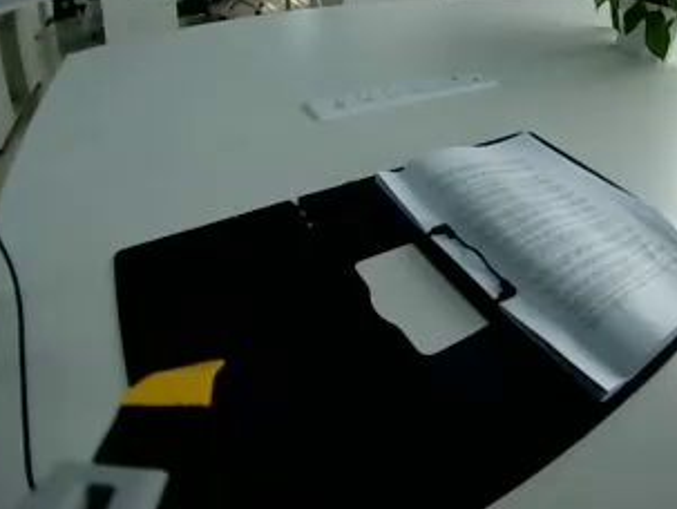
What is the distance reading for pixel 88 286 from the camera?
37.9 centimetres

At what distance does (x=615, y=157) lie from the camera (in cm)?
48.0

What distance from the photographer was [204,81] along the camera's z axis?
70.7 centimetres

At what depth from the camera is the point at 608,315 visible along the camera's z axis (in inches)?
11.74

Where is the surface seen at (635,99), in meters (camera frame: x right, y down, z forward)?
(0.463, -0.236, 0.606)

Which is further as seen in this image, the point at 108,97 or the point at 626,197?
the point at 108,97

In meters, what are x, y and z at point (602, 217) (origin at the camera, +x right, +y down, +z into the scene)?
(0.240, -0.028, 0.385)

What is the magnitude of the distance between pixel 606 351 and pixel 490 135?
0.334 metres

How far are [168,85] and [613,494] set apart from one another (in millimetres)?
764

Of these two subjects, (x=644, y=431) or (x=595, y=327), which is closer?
(x=644, y=431)

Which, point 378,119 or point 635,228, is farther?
point 378,119

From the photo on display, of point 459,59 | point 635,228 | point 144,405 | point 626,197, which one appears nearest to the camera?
point 144,405

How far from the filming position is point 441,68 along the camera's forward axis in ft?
2.343

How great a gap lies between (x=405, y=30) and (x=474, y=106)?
39.8cm

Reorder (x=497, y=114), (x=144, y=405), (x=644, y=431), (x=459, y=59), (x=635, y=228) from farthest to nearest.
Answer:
1. (x=459, y=59)
2. (x=497, y=114)
3. (x=635, y=228)
4. (x=644, y=431)
5. (x=144, y=405)

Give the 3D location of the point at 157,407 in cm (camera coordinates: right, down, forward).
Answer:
(-4.5, 3.7, 10.3)

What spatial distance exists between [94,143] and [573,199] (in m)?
0.592

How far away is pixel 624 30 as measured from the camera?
2.367 ft

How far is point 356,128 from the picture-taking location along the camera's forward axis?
560mm

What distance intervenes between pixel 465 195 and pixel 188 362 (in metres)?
0.280

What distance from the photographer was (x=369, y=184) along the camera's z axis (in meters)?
0.468

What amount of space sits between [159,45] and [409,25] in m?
0.548

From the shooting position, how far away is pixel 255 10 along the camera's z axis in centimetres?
379.3
